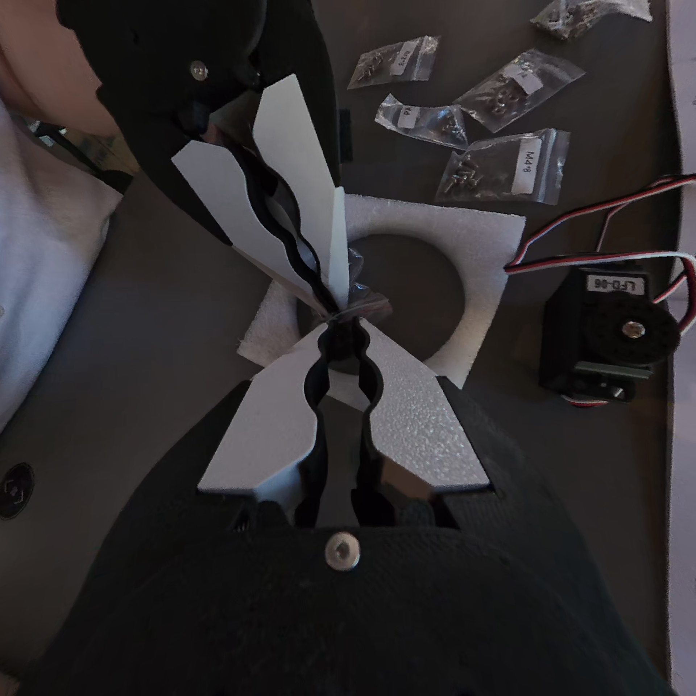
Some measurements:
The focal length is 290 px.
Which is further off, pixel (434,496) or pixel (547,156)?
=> pixel (547,156)
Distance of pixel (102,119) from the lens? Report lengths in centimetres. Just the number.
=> 24.8
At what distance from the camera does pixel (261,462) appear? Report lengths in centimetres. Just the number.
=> 7.0
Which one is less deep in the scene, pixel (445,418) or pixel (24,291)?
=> pixel (445,418)
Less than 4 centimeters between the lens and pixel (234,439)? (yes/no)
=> No
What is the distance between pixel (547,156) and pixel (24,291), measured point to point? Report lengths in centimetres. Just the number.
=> 34.5
